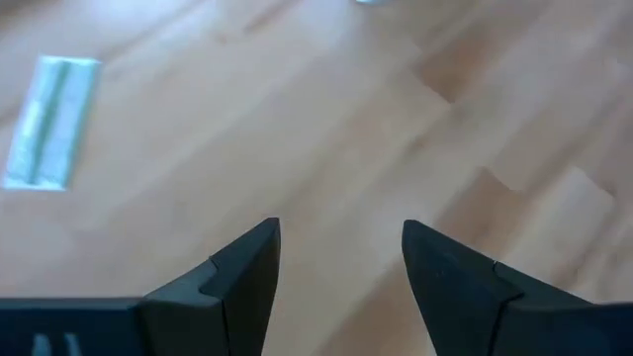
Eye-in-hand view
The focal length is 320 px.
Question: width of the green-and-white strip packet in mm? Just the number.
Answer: 38

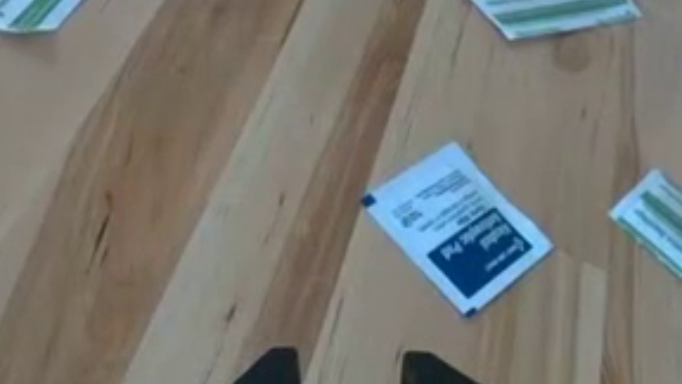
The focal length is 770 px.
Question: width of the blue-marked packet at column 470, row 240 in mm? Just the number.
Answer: 50

